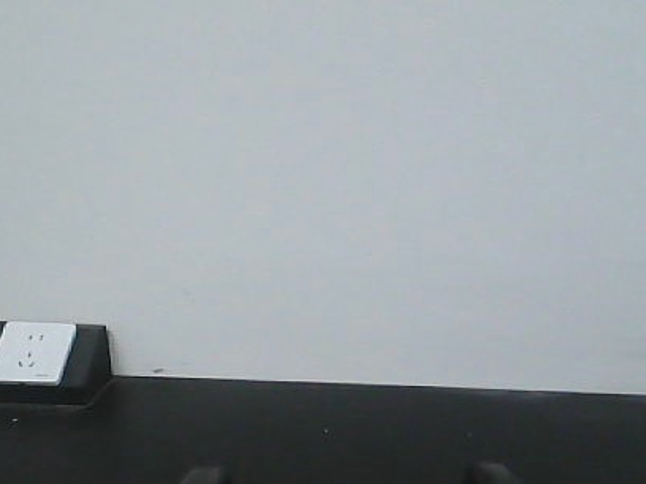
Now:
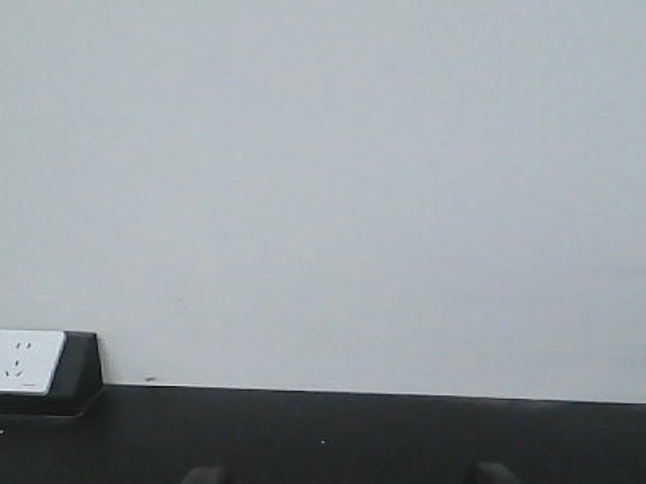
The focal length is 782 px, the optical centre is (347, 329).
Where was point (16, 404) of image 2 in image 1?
[29, 393]
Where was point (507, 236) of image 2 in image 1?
[504, 231]
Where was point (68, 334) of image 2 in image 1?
[79, 327]
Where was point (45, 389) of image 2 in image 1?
[57, 380]
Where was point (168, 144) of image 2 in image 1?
[176, 142]
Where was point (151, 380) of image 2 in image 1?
[159, 371]
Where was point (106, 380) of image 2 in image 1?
[116, 371]
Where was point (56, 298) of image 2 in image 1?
[67, 291]
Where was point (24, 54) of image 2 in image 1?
[37, 55]
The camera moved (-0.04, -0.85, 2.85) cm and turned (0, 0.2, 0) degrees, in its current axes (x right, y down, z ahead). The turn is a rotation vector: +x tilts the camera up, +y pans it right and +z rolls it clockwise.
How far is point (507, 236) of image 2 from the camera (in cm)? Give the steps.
Match in image 1: (504, 231)
Lens distortion: small
Corrected for the turn = (504, 231) rotated by (0, -0.2, 0) degrees = (501, 231)
Parallax in x = 501 − 507 = -6 px, too small to triangulate
Estimated depth ≈ 87.9 cm
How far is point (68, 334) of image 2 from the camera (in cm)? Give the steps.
Match in image 1: (79, 327)
Lens distortion: small
Corrected for the turn = (79, 327) rotated by (0, -0.2, 0) degrees = (76, 327)
Parallax in x = 76 − 68 = 8 px, too small to triangulate
Estimated depth ≈ 93.2 cm
